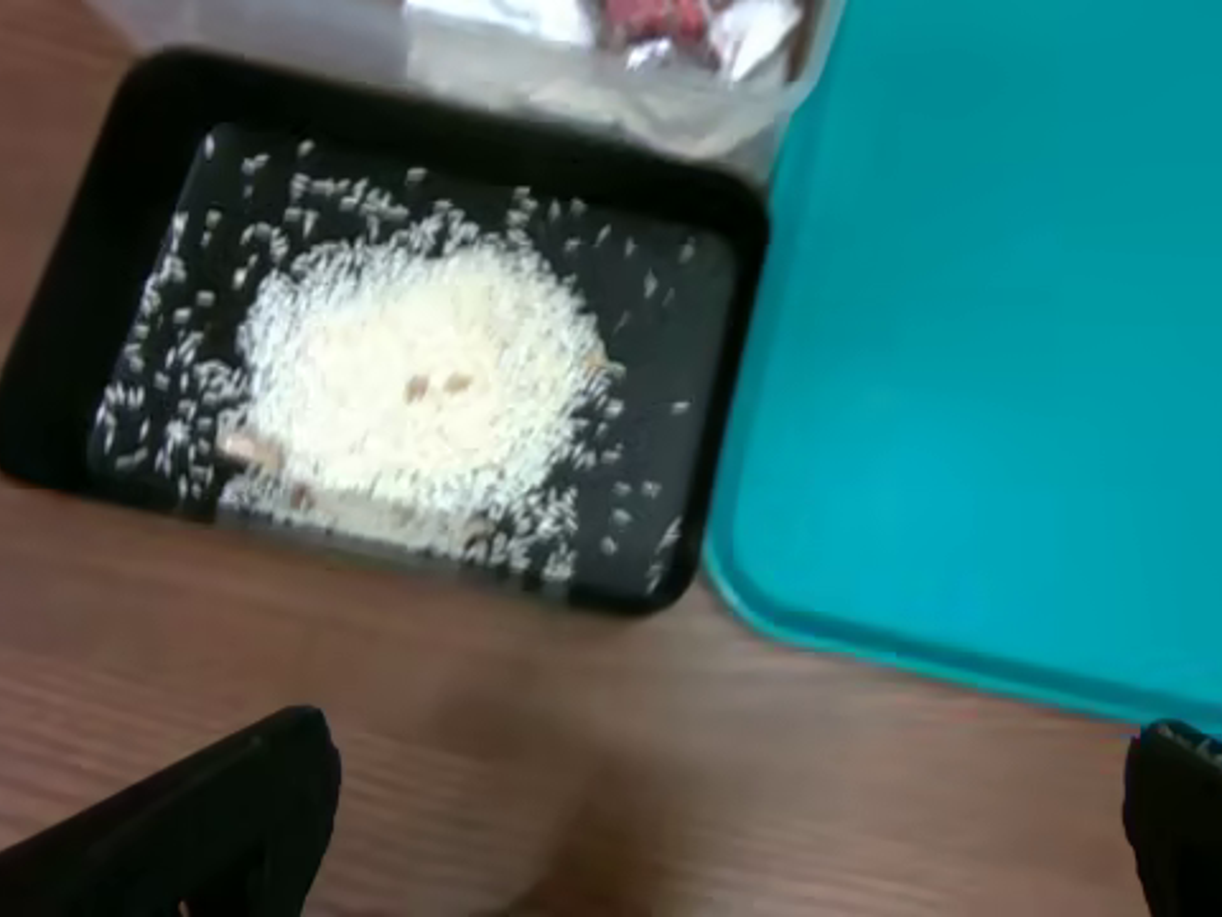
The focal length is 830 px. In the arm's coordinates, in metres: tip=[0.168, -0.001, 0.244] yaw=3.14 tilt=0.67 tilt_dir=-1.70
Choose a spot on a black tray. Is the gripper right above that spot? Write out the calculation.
Black tray: pixel (668, 205)
Where the gripper would land: (674, 665)
Gap right in the image ≈ -0.007 m
Gap up in the image ≈ 0.199 m
Image right, in the arm's axes = (cos(yaw), sin(yaw)) = (cos(3.14), sin(3.14)) = (-1.000, 0.002)
Image up, in the arm's axes = (-sin(yaw), cos(yaw)) = (-0.002, -1.000)
Move = gap right * image right + gap up * image up = -0.007 * (-1.000, 0.002) + 0.199 * (-0.002, -1.000) = (0.007, -0.199) m
New position = tip + move = (0.168, -0.001) + (0.007, -0.199) = (0.175, -0.200) m
Distance to move = sqrt(0.007^2 + (-0.199)^2) = 0.199 m
Lined up (within 0.02 m)? 0.199 >= 0.02, so no
